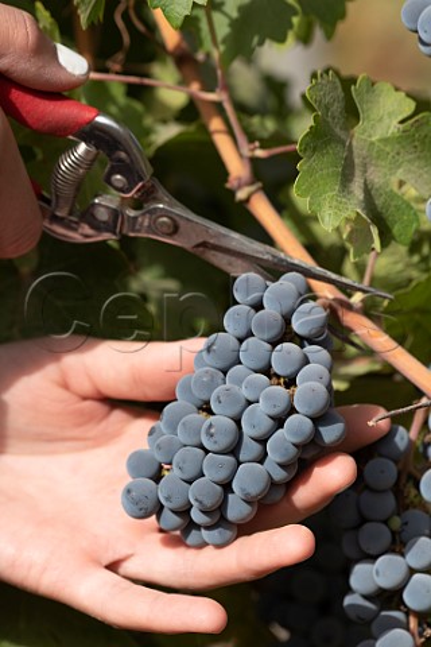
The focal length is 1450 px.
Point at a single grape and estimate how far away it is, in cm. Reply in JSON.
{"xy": [140, 498], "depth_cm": 52.3}
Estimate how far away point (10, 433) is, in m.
0.606
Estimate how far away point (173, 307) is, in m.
0.662
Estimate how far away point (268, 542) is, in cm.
50.5
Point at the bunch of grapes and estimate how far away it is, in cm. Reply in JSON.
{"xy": [240, 415], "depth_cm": 51.1}
